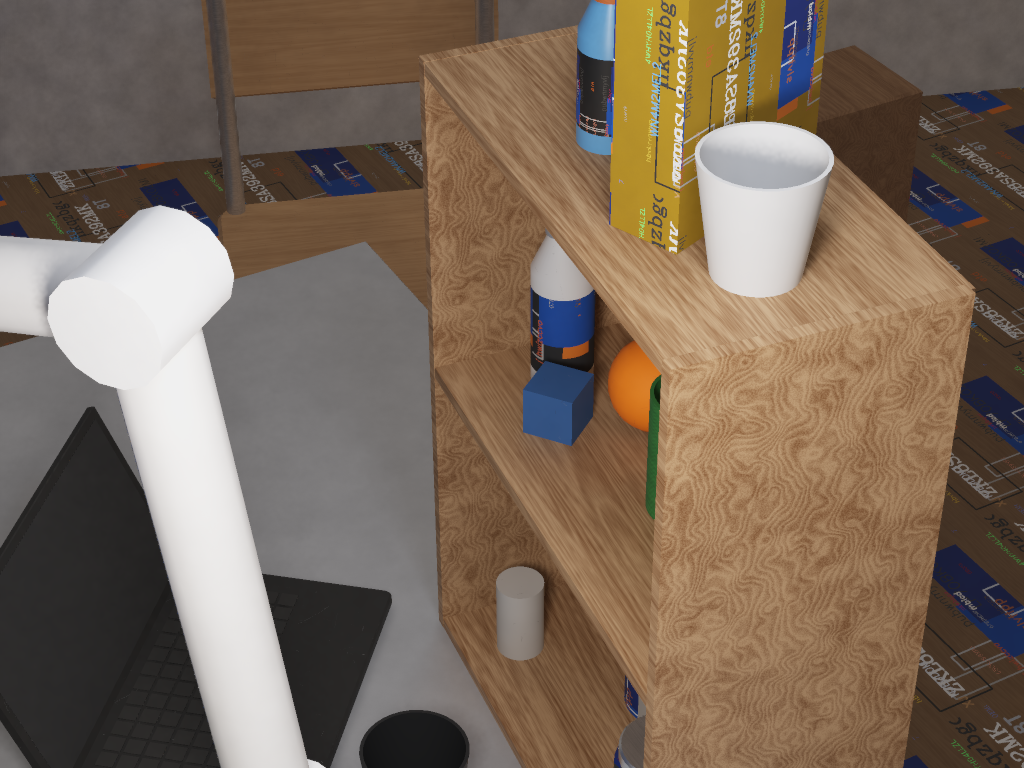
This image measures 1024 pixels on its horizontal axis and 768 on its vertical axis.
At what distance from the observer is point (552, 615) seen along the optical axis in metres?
1.948

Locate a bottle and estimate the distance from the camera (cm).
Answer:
(560, 311), 169.2 cm

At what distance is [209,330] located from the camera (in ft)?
7.699

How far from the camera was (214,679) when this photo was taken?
54.10 inches

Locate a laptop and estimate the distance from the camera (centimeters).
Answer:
(125, 636), 189.3 centimeters

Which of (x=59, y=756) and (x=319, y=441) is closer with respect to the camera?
(x=59, y=756)

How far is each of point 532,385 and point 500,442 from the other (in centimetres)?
5.4

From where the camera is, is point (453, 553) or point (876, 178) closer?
point (453, 553)

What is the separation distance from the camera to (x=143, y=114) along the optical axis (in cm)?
406.3

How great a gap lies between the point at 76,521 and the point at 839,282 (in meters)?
0.809

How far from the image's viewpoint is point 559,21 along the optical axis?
409.3 cm

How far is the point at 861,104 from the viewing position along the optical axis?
3068mm

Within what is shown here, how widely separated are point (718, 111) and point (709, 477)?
0.237 metres

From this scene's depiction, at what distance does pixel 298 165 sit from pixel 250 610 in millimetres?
2838

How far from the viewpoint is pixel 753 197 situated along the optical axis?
128.0 cm

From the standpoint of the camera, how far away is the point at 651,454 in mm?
1579

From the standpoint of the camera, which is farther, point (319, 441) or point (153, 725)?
point (319, 441)

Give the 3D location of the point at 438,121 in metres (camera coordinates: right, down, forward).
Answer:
(-0.058, -0.207, 1.635)

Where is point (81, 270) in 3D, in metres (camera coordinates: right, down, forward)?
(-0.250, -0.066, 1.204)
